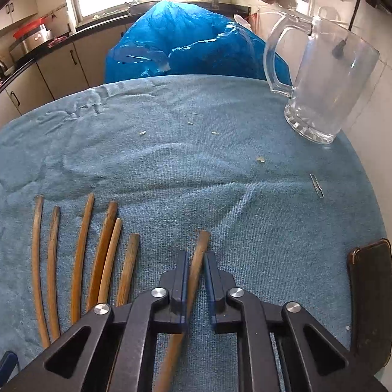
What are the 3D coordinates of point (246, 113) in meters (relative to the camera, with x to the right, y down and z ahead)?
(0.060, -0.100, 0.203)

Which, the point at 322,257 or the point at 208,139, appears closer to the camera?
the point at 322,257

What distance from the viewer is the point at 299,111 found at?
0.184 m

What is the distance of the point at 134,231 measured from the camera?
13.4 centimetres

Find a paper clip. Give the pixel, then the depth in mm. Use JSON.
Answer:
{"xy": [316, 185], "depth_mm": 157}

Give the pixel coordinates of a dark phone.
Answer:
(371, 301)

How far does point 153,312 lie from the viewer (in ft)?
0.216

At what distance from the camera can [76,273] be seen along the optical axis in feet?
0.367

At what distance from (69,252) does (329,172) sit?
0.268m

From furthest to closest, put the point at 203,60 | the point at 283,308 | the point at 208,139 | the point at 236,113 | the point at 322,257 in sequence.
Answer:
the point at 203,60 → the point at 236,113 → the point at 208,139 → the point at 322,257 → the point at 283,308

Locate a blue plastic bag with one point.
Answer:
(184, 45)

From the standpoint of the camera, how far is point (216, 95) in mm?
220

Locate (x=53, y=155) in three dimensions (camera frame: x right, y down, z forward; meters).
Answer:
(-0.173, -0.054, 0.174)

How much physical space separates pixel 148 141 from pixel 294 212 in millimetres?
154

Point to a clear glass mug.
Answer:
[326,84]

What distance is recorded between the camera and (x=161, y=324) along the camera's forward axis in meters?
0.062

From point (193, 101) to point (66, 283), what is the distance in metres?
0.237

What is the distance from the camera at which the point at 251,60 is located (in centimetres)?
29.2

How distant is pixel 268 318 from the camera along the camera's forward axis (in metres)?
0.060

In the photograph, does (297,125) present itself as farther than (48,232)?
Yes

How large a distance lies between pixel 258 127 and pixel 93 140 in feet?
0.615
